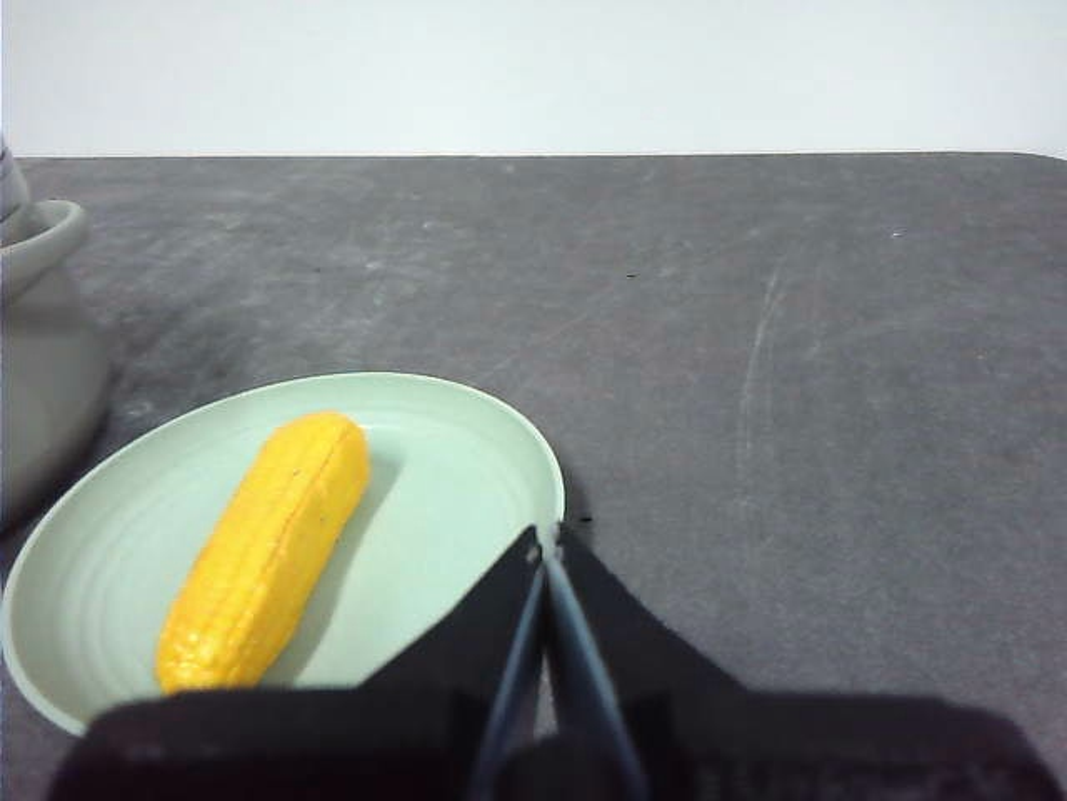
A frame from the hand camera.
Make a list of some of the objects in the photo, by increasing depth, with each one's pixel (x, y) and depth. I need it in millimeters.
- yellow corn cob: [240, 603], 237 mm
- gray pot: [54, 367], 312 mm
- light green plate: [457, 474], 335 mm

